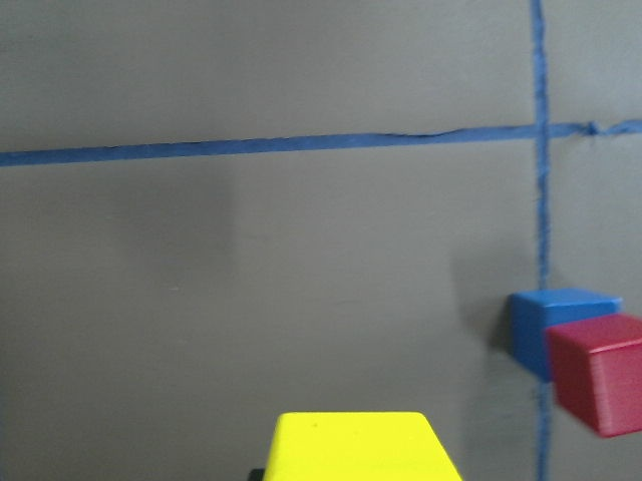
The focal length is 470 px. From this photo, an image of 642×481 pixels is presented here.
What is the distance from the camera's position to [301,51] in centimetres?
32.9

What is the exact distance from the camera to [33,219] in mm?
329

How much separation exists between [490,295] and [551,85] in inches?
6.16

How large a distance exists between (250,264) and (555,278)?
22.1 centimetres

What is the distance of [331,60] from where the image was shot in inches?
12.97

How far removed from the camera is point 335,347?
0.34 m

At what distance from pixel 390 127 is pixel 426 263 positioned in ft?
0.33

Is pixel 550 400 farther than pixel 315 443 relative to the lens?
Yes

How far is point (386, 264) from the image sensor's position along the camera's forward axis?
0.34 m

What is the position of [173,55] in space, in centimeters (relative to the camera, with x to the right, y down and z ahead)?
(-10.4, -13.2, 32.7)

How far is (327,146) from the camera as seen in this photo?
0.33 meters

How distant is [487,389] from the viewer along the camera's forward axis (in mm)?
341

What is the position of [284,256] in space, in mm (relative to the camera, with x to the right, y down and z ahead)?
(-27, 9, 334)

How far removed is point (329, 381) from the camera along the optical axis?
338mm

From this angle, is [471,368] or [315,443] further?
[471,368]

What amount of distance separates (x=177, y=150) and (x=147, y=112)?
0.03m

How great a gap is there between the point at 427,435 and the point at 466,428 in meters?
0.22

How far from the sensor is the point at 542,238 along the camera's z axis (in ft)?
1.11

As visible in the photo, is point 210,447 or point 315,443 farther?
point 210,447

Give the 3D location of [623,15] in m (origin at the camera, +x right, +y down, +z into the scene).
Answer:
(0.217, -0.164, 0.332)

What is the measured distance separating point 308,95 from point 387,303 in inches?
6.24
